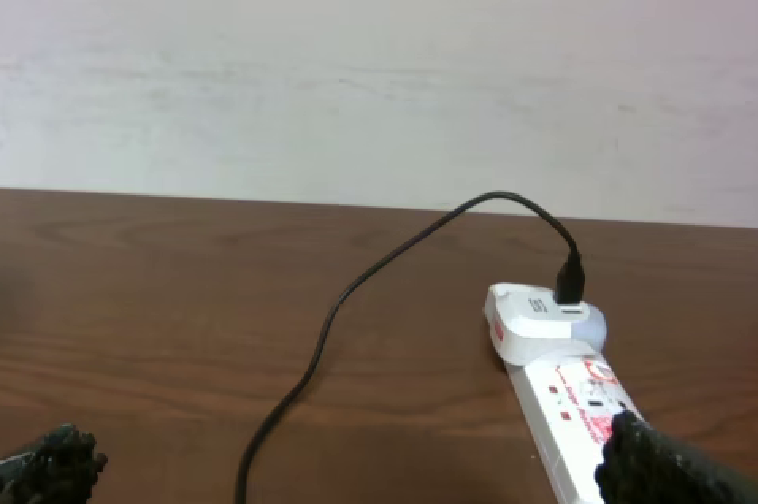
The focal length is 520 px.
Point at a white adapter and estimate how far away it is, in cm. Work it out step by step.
Pixel: (549, 335)
Edge pixels: (527, 418), (618, 381)
Size in pixels = √((618 − 527)² + (418 − 381)²) = 98 px
Physical size ≈ 6.3 cm
Depth = focal length × physical size / size in pixels = 520 × 6.3 / 98 = 33.4 cm
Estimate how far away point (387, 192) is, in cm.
61.7
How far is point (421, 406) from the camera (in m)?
0.337
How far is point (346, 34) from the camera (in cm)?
53.0
